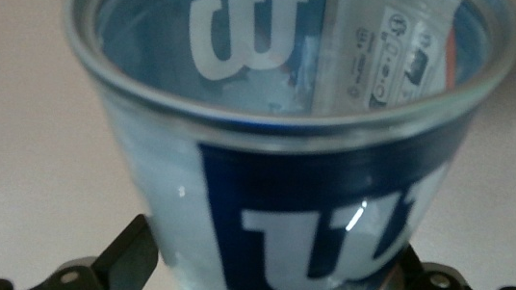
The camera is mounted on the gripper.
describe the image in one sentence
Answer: A clear plastic cup with dark blue and white printing sits close to the camera between black gripper fingers, with a clear printed item visible inside it, against a plain pale surface.
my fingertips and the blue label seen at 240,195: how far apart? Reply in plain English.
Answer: Around 93 millimetres to the blue label seen at 240,195.
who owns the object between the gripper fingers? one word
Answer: Unknown
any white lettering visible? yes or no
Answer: Yes, large white letters on blue.
